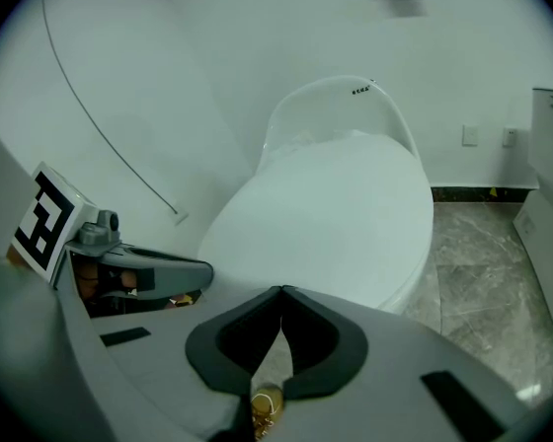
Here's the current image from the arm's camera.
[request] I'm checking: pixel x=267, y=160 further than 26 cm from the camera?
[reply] yes
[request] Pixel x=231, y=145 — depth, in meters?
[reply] It's about 0.886 m away.
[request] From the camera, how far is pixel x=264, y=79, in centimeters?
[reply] Depth: 56.8 cm.
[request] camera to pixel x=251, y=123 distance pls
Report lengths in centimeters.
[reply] Estimated at 78.5 cm.
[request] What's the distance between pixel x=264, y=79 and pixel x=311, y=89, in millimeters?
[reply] It comes to 447 mm.
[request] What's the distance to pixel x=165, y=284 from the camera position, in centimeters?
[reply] Pixel x=165, y=284 sits about 11.3 cm away.
